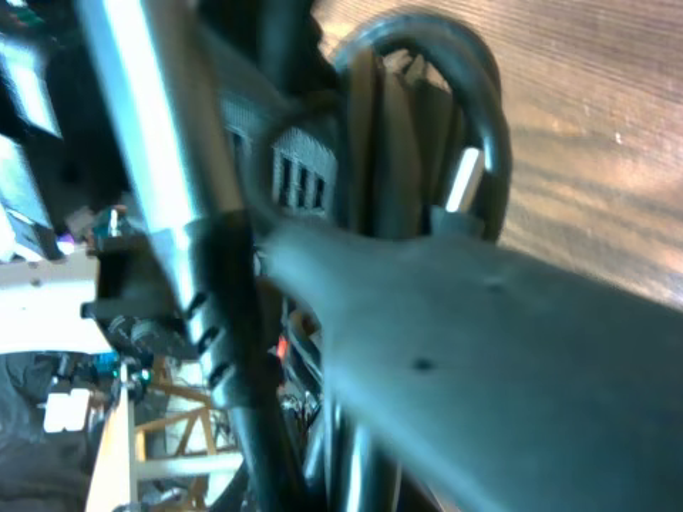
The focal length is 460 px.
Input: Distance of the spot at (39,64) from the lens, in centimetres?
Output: Close to 9.1cm.
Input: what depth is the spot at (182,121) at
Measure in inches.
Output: 2.8in.
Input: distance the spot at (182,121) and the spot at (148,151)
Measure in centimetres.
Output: About 0.7cm, straight-line.
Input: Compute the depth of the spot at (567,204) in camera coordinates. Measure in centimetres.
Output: It's about 21.0cm away.
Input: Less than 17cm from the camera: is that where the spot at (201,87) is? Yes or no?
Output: yes
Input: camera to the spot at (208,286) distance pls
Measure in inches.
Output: The spot at (208,286) sits about 2.8in away.
